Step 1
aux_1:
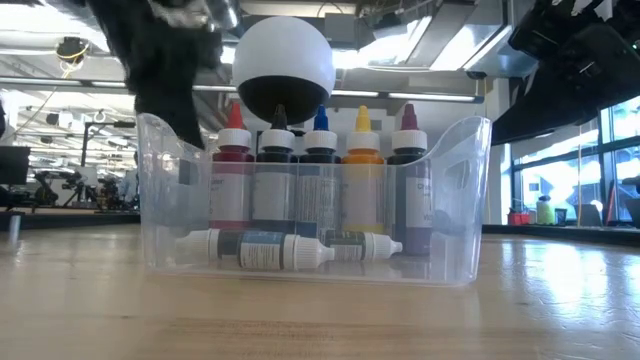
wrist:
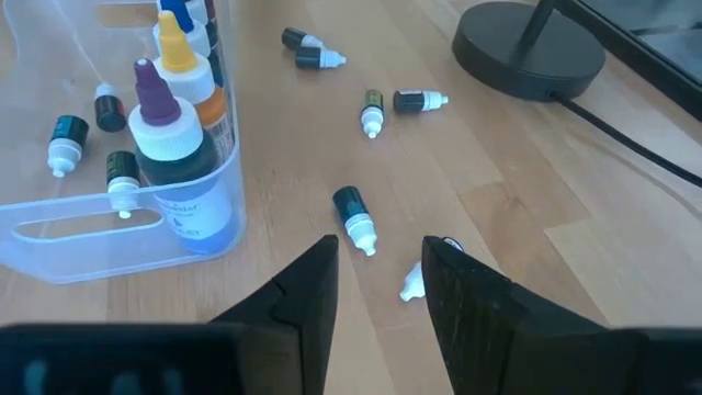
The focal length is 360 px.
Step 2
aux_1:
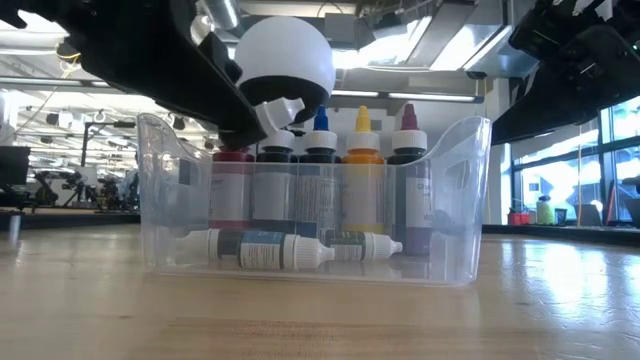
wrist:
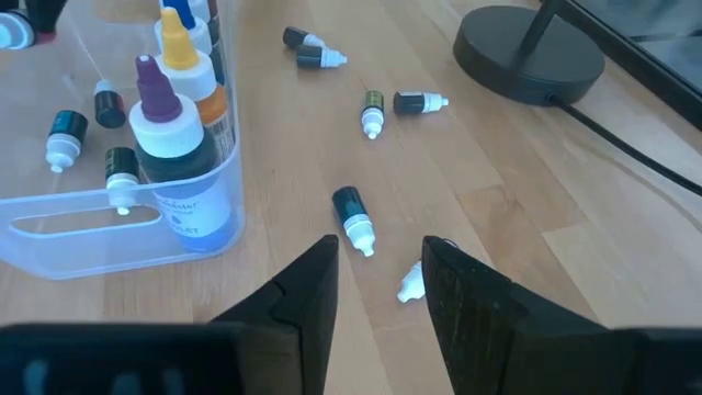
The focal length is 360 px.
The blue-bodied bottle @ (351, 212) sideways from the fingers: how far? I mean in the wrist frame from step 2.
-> left 0.4 in
